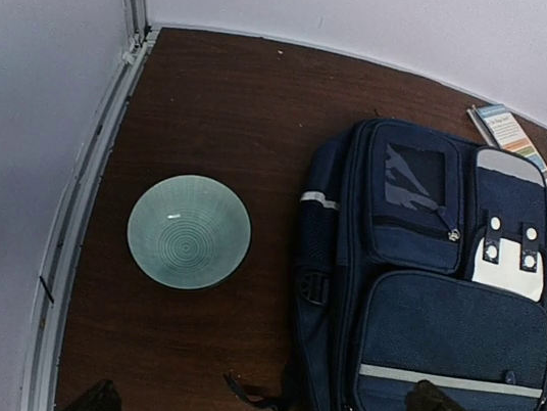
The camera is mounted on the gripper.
Range to point (448, 316)? Report lengths in inches. Tell me briefly.
=> 11.5 in from the camera.
Quick one: depth of point (126, 320)? Report lengths in inches. Tell me briefly.
=> Estimated at 11.8 in.
Can you tell if point (36, 90) is closer to the camera than point (205, 153)? Reply YES or NO.
=> YES
Point (130, 55) is how far from the camera? Report lengths in inches. Tell me briefly.
=> Somewhere near 18.6 in.
What is the distance between the camera and point (197, 328)? Report lengths in inches. Tell me briefly.
=> Maybe 12.3 in.
For this image, determine the depth of point (151, 260). Report lengths in inches. Tell me briefly.
=> Looks like 11.4 in.
